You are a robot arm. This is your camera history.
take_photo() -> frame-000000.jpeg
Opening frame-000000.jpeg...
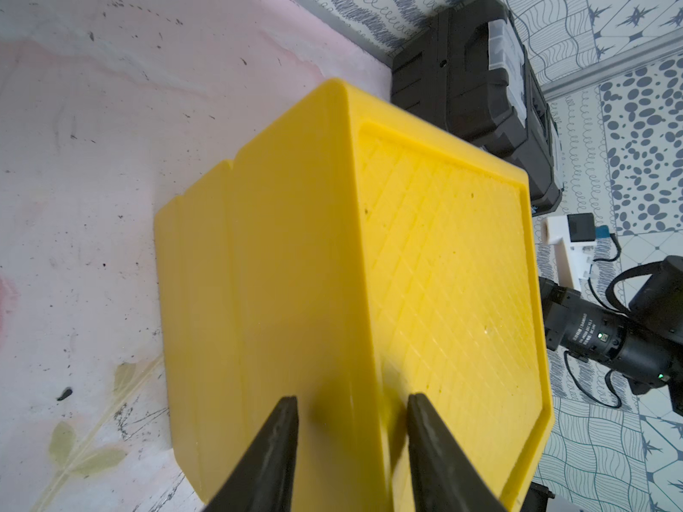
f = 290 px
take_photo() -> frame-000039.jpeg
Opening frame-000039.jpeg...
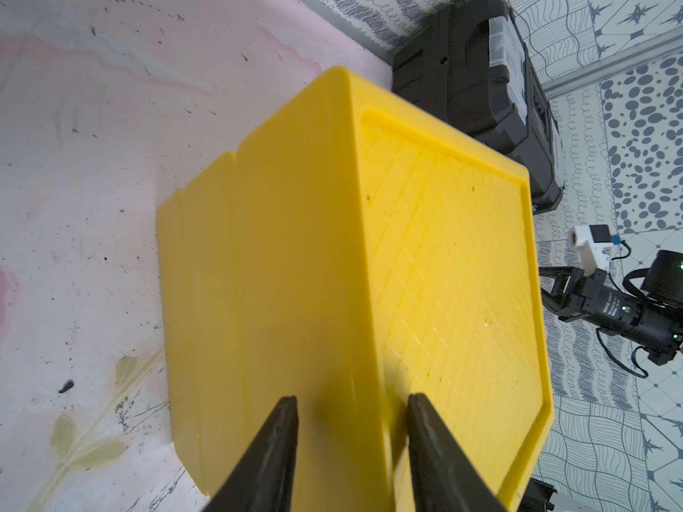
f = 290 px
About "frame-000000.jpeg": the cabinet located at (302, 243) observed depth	91 millimetres
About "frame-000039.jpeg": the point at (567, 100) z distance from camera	714 millimetres
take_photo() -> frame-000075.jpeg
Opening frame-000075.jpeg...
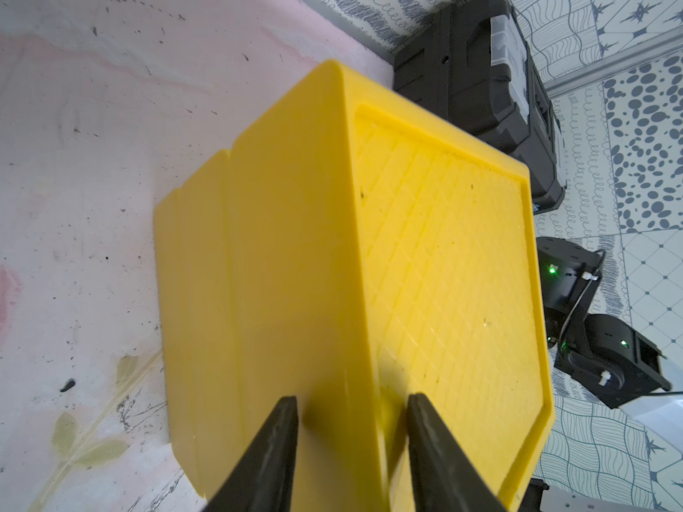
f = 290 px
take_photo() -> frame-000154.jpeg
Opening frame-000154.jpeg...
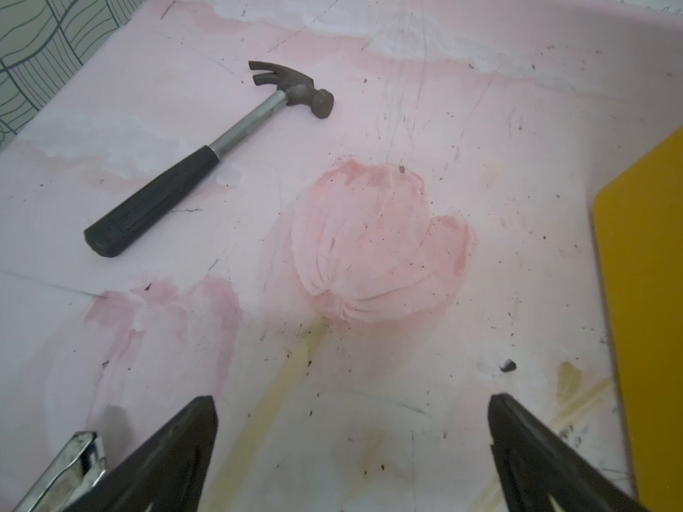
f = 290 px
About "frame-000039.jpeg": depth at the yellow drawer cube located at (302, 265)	93 millimetres
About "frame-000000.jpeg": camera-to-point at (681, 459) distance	584 millimetres
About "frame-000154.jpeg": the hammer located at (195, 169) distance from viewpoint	182 millimetres
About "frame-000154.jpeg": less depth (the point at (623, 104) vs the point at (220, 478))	the point at (220, 478)
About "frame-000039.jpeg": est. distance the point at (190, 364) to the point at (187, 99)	211 millimetres
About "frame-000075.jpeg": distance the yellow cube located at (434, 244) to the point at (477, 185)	59 millimetres
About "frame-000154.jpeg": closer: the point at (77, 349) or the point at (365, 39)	the point at (77, 349)
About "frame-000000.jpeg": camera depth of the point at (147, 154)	237 millimetres
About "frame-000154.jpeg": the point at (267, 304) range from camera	158 millimetres
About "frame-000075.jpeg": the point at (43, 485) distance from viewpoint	190 millimetres
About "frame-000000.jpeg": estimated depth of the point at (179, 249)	189 millimetres
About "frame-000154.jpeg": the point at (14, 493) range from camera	127 millimetres
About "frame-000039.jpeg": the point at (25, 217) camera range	191 millimetres
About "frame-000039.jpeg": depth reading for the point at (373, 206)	84 millimetres
